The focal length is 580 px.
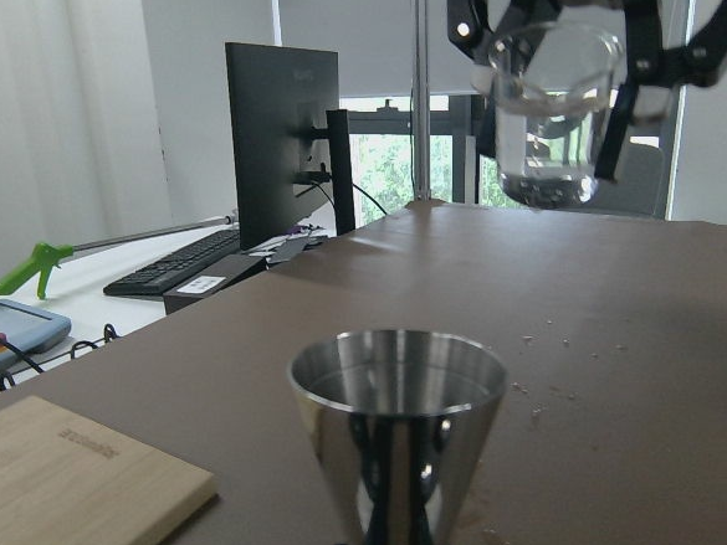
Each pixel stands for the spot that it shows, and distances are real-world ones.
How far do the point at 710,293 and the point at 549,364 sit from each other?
319 millimetres

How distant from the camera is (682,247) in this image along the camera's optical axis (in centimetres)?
97.3

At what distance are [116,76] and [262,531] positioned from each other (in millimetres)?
2316

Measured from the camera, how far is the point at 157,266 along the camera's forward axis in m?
1.243

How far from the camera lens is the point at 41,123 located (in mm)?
2433

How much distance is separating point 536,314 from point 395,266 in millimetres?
270

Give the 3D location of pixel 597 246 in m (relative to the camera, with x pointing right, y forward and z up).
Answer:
(0.400, 1.000, 0.045)

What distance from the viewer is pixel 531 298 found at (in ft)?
2.565

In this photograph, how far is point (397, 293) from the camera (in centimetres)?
81.5

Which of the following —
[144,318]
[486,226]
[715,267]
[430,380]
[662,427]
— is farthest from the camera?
[486,226]

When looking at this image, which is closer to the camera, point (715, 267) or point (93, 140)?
point (715, 267)

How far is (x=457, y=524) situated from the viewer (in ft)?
1.300

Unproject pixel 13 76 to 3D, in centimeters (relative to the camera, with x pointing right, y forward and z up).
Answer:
(-148.8, 240.5, 83.4)

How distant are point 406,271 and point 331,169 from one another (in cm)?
43.7

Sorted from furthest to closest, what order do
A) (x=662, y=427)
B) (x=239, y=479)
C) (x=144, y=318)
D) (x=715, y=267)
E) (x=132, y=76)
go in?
(x=132, y=76)
(x=144, y=318)
(x=715, y=267)
(x=662, y=427)
(x=239, y=479)

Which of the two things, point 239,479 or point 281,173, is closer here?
point 239,479

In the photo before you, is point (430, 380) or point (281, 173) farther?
point (281, 173)

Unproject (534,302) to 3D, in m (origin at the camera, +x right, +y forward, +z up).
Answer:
(0.226, 0.767, -0.039)

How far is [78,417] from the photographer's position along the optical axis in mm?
502

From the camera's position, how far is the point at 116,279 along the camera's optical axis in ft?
4.025

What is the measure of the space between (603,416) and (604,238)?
1.972 feet

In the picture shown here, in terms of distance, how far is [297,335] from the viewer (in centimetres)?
69.5

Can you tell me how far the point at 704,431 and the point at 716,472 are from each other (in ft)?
0.181
